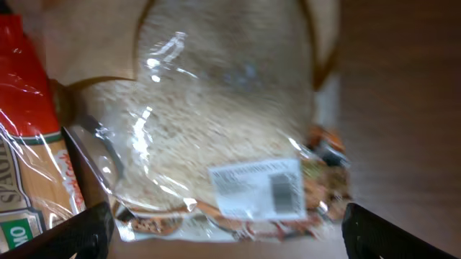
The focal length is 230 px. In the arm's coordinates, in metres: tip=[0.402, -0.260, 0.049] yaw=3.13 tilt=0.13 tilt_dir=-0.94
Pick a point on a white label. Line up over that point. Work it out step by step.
White label: pixel (258, 187)
Spot straight below the gripper: (233, 172)
Error right in the image ≈ 0.014 m
Error up in the image ≈ -0.009 m
Image right, in the arm's axes = (cos(yaw), sin(yaw)) = (cos(3.13), sin(3.13)) = (-1.000, 0.012)
Image up, in the arm's axes = (-sin(yaw), cos(yaw)) = (-0.012, -1.000)
Move = error right · image right + error up · image up = 0.014 · (-1.000, 0.012) + (-0.009) · (-0.012, -1.000) = (-0.014, 0.009) m
Target = tip + move = (0.402, -0.260) + (-0.014, 0.009) = (0.388, -0.251) m
Length of the move = √((-0.014)² + 0.009²) = 0.017 m
Lined up before moving (within 0.02 m)? 0.017 < 0.02, so yes
